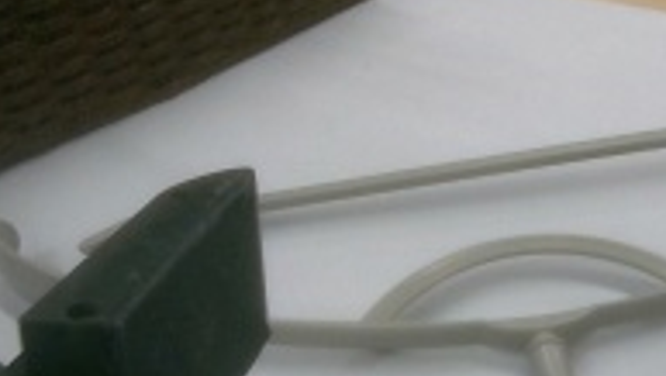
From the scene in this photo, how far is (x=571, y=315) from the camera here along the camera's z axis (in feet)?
0.800

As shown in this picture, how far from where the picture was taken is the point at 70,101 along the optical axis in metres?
0.422

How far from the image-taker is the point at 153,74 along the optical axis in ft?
1.468

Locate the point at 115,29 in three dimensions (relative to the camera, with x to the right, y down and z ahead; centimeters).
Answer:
(-11.4, -8.6, 42.7)

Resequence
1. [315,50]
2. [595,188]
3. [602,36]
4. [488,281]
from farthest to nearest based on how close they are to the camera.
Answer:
1. [315,50]
2. [602,36]
3. [595,188]
4. [488,281]

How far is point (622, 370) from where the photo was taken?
0.234m

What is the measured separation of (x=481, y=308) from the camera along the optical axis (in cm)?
27.1

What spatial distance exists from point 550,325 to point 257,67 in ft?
0.945

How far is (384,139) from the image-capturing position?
1.253 ft

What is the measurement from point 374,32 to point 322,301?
0.253 metres

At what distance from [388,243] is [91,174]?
0.169 metres

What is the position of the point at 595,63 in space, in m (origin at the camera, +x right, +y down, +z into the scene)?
(0.151, -0.072, 0.413)

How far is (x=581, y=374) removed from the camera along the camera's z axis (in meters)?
0.237

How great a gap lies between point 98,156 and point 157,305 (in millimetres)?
354

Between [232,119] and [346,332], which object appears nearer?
[346,332]

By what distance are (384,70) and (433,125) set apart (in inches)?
2.99

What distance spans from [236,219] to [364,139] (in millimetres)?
294

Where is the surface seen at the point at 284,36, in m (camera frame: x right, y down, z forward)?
(-0.030, -0.100, 0.502)

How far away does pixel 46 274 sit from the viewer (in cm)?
31.6

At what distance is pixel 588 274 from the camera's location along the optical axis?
0.275m

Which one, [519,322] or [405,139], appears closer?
[519,322]

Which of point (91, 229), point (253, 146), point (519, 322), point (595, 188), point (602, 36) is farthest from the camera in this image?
point (602, 36)

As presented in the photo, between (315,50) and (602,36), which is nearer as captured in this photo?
(602,36)
